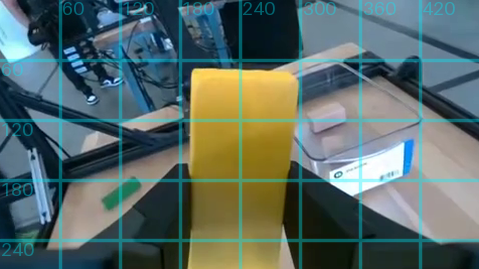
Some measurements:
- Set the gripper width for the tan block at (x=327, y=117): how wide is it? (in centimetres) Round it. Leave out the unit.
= 4
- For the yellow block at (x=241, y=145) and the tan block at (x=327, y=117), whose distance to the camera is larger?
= tan block
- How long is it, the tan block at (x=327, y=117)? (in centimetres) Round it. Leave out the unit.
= 7
